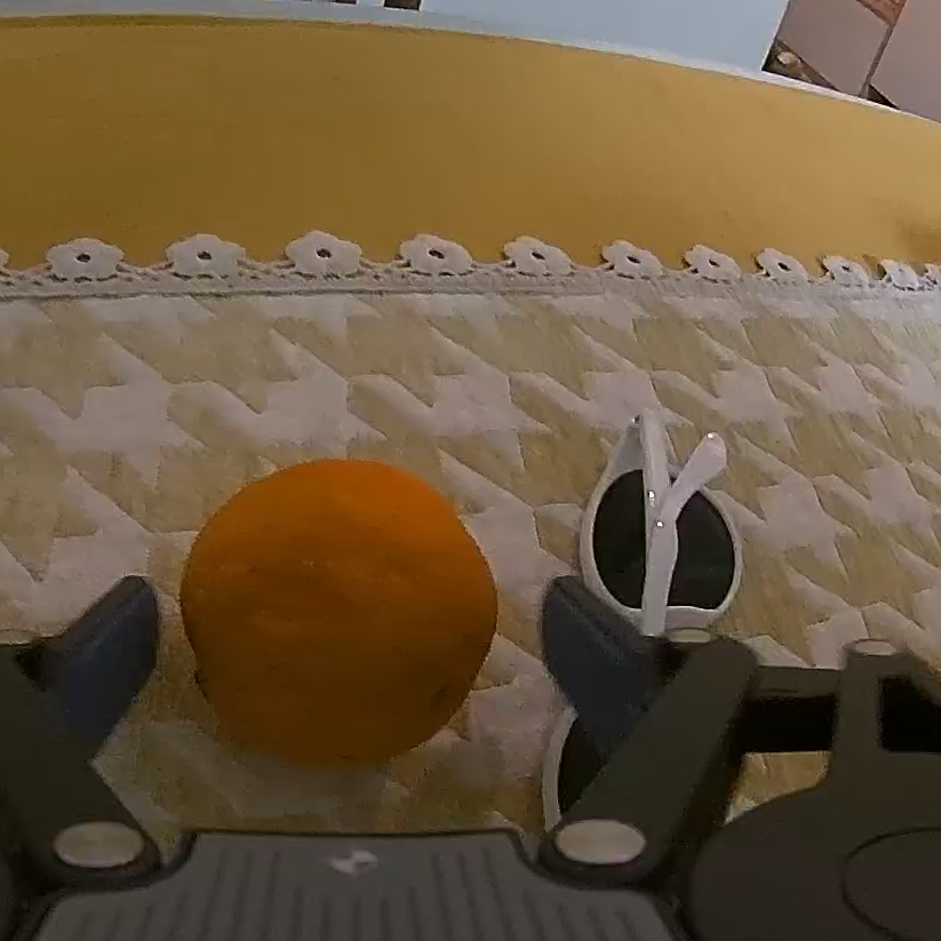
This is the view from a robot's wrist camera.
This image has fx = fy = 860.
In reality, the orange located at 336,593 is 4.8 cm wide.
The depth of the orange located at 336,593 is 12.1 cm.
